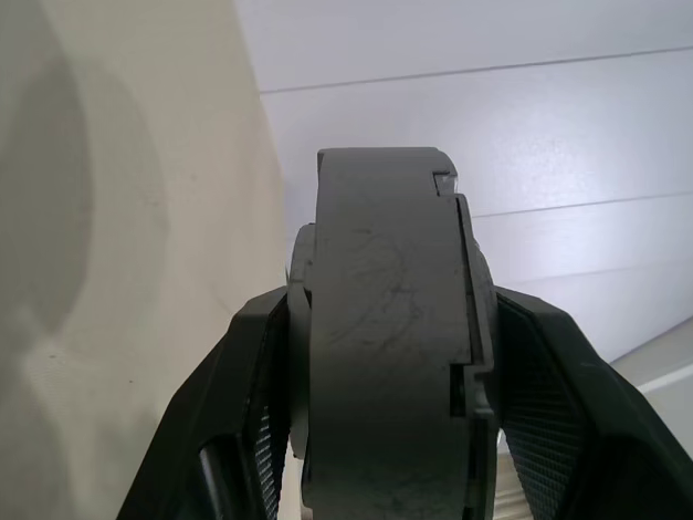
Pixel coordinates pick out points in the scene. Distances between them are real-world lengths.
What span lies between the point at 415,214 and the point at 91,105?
146 mm

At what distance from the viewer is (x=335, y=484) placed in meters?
0.073

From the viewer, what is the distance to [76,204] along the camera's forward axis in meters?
0.149

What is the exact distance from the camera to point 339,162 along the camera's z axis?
102 mm

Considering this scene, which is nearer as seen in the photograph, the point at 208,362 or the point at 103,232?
the point at 208,362

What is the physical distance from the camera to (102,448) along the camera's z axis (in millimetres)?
145

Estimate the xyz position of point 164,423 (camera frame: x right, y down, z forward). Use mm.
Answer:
(-27, 24, 64)

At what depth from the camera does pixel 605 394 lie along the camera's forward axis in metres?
0.061

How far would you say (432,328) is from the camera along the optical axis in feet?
0.242

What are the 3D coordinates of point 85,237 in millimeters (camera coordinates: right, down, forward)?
(-92, -8, 152)

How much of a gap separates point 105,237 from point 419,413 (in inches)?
5.76

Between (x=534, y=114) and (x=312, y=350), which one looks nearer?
(x=312, y=350)

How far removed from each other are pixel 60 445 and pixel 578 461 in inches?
5.32

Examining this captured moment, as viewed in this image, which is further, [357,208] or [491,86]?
[491,86]

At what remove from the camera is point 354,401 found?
70 millimetres

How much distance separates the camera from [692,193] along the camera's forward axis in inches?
31.54

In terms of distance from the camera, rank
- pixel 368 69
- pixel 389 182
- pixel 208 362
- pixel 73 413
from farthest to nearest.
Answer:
pixel 368 69 > pixel 73 413 > pixel 389 182 > pixel 208 362

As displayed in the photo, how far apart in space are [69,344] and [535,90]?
689mm

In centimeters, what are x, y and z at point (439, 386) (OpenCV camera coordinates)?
(1.5, 2.1, 7.0)

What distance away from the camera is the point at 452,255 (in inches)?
3.21

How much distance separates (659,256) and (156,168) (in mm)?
1003

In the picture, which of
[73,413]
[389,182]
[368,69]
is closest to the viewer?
[389,182]

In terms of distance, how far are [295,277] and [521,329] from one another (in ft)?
0.143
